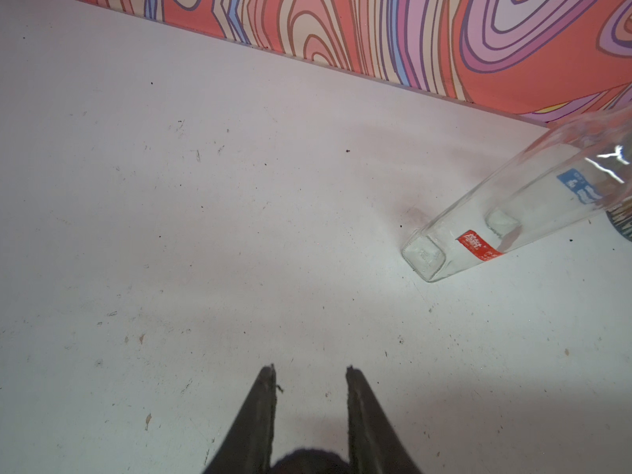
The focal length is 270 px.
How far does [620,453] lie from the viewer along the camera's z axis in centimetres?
30.7

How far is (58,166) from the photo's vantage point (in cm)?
27.4

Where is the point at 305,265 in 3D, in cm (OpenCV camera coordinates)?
(-1.2, 3.0, 30.0)

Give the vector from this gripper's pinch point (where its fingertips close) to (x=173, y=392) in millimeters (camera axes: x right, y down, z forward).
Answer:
(-121, 77, 132)

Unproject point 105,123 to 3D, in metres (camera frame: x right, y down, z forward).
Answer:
(-0.253, -0.128, 0.306)

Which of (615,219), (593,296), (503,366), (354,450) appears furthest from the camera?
(615,219)

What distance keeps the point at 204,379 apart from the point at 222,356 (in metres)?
0.02

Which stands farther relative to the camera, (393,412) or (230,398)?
(393,412)

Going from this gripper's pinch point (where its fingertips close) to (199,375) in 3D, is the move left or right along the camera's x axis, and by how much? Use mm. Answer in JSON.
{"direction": "left", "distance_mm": 102}

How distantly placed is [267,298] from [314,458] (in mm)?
138

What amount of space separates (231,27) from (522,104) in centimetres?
54.9

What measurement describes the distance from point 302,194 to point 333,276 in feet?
0.34

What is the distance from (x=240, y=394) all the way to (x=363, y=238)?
20.5 cm

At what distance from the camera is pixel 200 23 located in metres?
0.41

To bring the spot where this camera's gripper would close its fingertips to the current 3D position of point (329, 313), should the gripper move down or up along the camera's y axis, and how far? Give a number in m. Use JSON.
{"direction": "down", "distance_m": 0.027}

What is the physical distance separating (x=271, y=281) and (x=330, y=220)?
102 mm

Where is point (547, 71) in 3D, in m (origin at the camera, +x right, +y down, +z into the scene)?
(0.398, -0.268, 0.466)

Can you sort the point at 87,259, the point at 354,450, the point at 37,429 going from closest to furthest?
the point at 354,450 → the point at 37,429 → the point at 87,259

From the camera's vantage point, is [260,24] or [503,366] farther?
[260,24]

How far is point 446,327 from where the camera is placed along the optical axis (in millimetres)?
314

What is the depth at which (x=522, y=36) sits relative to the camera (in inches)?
16.63

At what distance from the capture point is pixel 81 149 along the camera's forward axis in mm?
287

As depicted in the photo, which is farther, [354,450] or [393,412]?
[393,412]

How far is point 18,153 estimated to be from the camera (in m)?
0.27

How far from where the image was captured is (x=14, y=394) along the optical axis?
0.663 feet

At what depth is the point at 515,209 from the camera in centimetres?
20.8

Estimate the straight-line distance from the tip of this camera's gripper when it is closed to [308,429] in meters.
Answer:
0.18
